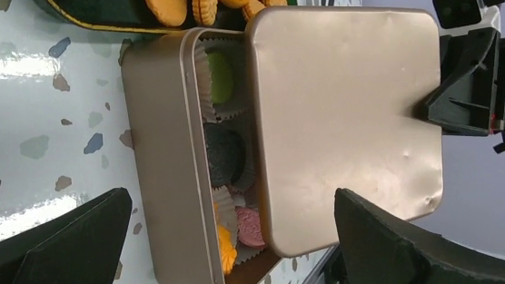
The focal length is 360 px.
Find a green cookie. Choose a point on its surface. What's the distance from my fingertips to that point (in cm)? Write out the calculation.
Where the fingertips would meet: pixel (230, 194), depth ≈ 14.8 cm
Green cookie: pixel (221, 69), depth ≈ 30.4 cm
Forward = object depth − fingertip depth = 30.4 − 14.8 = 15.6 cm
Right of the fingertips ≈ -1.7 cm
Down from the fingertips ≈ -8.2 cm
Distance = √(forward² + right² + down²) = √(15.6² + (-1.7)² + (-8.2)²) = 17.7 cm
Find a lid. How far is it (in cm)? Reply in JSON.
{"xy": [341, 74], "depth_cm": 26.7}
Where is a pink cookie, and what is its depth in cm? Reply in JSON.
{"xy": [249, 219], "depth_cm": 31.8}
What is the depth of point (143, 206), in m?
0.242
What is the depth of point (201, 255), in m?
0.223
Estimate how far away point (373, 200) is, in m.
0.289
